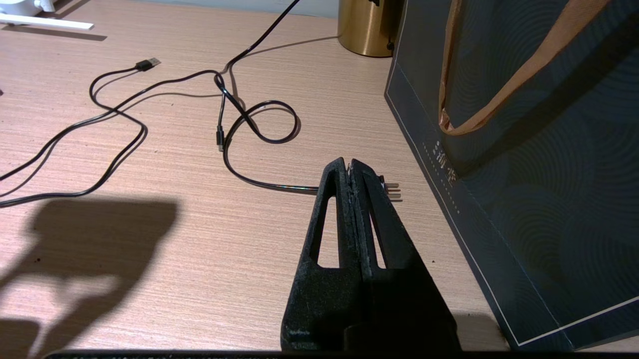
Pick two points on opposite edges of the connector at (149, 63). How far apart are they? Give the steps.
Physical size ≈ 3.5 cm
Endpoints: (136, 68), (159, 60)
Size in the image = √((159 − 136)² + (68 − 60)²) = 24 px
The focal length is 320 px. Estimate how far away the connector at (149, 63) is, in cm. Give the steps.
Depth = focal length × physical size / size in the image = 320 × 3.5 / 24 = 46.7 cm
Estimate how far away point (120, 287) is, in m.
0.278
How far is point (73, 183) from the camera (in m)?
0.344
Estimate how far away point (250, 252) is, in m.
0.303
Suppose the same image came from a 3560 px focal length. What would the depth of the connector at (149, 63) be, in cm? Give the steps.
Depth = focal length × physical size / size in the image = 3560 × 3.5 / 24 = 519.2 cm
